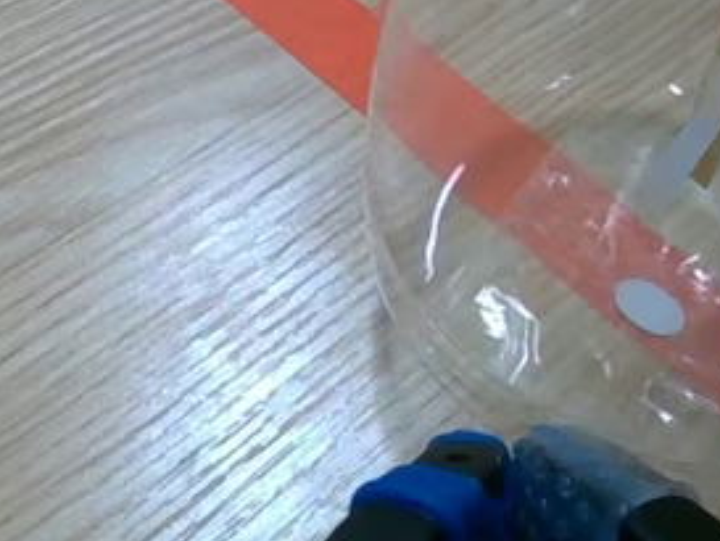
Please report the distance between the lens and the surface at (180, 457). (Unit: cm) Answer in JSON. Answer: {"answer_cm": 15.4}
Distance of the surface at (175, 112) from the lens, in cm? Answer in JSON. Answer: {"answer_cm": 19.8}
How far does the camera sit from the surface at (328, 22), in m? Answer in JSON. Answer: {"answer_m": 0.213}
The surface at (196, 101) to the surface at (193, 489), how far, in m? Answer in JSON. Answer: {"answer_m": 0.079}
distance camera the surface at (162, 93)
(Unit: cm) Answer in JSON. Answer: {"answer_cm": 20.0}
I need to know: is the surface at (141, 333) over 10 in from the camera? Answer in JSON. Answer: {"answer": false}
